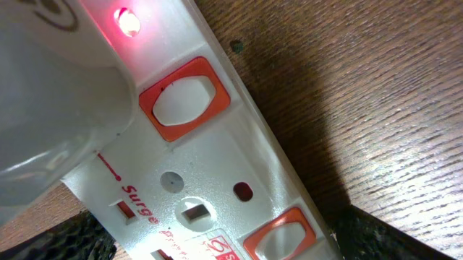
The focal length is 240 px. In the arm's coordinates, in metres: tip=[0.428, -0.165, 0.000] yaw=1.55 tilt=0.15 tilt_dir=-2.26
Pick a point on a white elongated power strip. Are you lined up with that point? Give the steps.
White elongated power strip: pixel (190, 188)
Where the gripper would land: (228, 215)
Error right in the picture ≈ -0.008 m
Error up in the picture ≈ 0.024 m
Picture right, in the arm's axes = (cos(yaw), sin(yaw)) = (cos(1.55), sin(1.55)) = (0.021, 1.000)
Picture up, in the arm's axes = (-sin(yaw), cos(yaw)) = (-1.000, 0.021)
Move = error right * picture right + error up * picture up = -0.008 * (0.021, 1.000) + 0.024 * (-1.000, 0.021) = (-0.024, -0.007) m
Target = tip + move = (0.428, -0.165) + (-0.024, -0.007) = (0.404, -0.172) m
Length of the move = sqrt((-0.024)^2 + (-0.007)^2) = 0.025 m
Lined up (within 0.02 m)? 0.025 >= 0.02, so no
